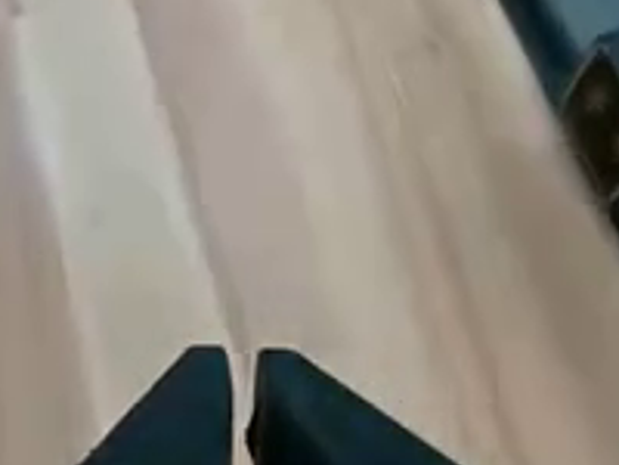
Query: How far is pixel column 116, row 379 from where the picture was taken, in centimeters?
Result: Around 31.5 cm.
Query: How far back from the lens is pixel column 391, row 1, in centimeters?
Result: Around 40.1 cm.
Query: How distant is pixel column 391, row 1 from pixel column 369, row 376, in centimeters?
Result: Around 15.6 cm.
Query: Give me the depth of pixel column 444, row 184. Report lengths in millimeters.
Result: Around 363 mm.
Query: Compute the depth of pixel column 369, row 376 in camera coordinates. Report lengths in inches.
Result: Around 12.8 in.
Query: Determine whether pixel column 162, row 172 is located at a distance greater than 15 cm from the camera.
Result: Yes.
